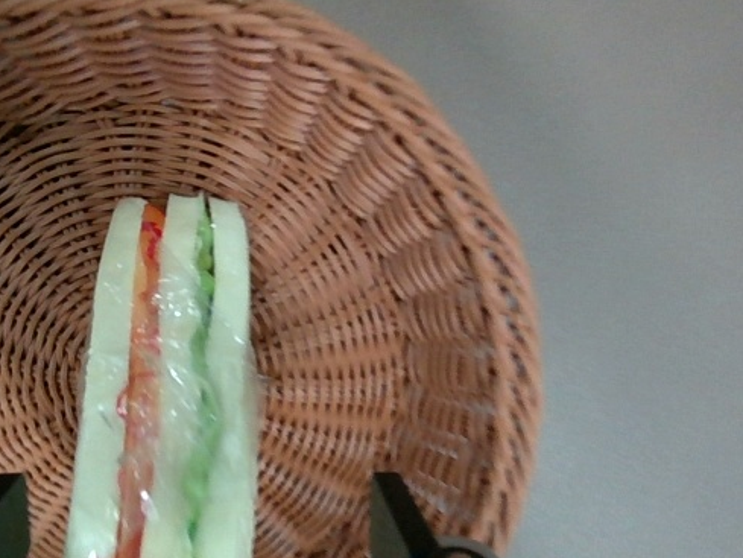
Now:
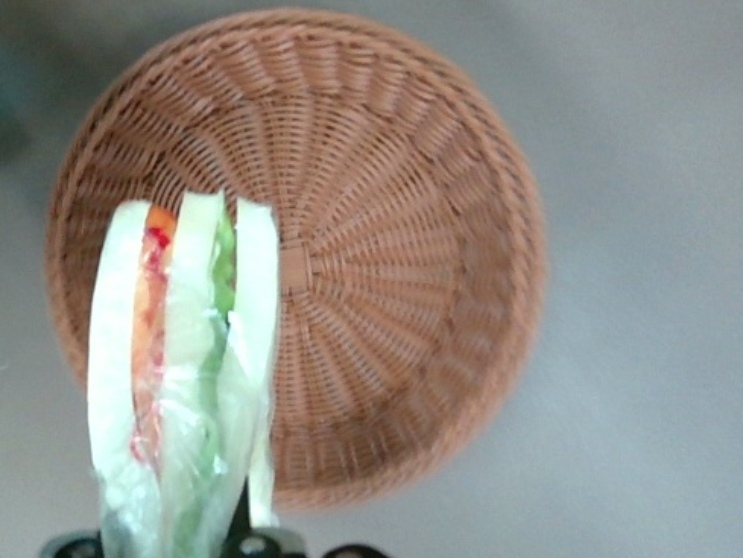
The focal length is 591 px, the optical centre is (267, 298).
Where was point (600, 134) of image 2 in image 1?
[591, 191]
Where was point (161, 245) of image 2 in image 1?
moved
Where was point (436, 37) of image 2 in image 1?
[366, 38]
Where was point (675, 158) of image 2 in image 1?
[685, 228]
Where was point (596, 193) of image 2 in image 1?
[584, 274]
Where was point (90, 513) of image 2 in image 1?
out of view
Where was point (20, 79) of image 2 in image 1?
out of view
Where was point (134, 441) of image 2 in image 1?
moved
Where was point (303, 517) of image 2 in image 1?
out of view
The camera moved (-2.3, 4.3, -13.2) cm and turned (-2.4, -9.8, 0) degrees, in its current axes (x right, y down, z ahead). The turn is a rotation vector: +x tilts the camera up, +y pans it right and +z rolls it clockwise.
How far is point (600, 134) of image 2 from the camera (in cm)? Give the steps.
In image 1: (591, 191)
Lens distortion: small
Without the rotation = (591, 191) rotated by (2.4, 9.8, 0) degrees = (742, 150)
Disparity in x = 742 - 600 = 142 px
Pixels from centre = 742 - 267 = 475 px
Depth = (focal length · move right - pixels from centre · move ahead) / disparity = (591 · (-2.3) - 475 · (-13.2)) / 142 = (-1359.3 - (-6270)) / 142 = 4910.7 / 142 = 34.6 cm
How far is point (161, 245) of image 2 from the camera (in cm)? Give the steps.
In image 1: it moved, so can't triangulate
Estimated depth ≈ 15.1 cm
